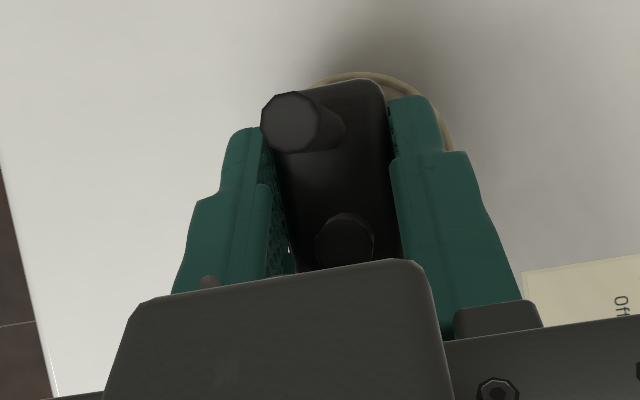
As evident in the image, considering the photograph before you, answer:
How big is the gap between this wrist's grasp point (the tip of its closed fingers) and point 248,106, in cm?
18.7

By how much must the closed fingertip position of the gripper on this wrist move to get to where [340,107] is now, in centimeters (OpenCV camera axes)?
(0.1, -1.1, -1.6)

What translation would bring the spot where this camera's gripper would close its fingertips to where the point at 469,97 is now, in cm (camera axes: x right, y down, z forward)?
(7.9, -4.5, 16.1)

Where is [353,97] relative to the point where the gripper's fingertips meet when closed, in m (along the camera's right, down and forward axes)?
(0.004, -0.013, -0.016)

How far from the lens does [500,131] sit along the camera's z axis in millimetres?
319

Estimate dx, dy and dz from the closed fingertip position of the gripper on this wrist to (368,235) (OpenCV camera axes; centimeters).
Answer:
(0.7, 2.1, -2.6)

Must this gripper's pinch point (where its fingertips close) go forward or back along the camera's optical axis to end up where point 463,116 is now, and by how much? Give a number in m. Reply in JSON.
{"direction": "forward", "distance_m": 0.162}

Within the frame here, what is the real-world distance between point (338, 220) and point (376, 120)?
2.8 cm

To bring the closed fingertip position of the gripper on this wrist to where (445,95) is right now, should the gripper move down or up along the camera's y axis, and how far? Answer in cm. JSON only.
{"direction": "up", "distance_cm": 4.6}

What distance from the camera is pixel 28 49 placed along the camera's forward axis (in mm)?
346

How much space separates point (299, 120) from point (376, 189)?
0.191 feet

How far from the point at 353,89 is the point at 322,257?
0.140 feet

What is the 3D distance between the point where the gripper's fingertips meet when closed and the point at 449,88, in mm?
183

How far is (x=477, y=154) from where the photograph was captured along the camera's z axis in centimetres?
32.1

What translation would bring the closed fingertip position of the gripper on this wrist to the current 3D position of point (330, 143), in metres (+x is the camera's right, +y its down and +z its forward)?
(-0.002, 0.001, -0.041)

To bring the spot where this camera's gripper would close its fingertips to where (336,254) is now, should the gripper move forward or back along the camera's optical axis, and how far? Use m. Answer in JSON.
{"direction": "back", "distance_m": 0.026}

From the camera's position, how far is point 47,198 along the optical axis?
353 mm

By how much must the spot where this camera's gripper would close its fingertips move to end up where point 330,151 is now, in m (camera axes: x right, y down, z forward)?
(-0.002, 0.000, -0.015)

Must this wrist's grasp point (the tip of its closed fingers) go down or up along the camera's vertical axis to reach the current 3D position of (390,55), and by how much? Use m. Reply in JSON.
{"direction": "up", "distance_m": 0.069}

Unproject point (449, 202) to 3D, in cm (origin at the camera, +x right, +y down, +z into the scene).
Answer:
(2.5, 0.0, 10.9)
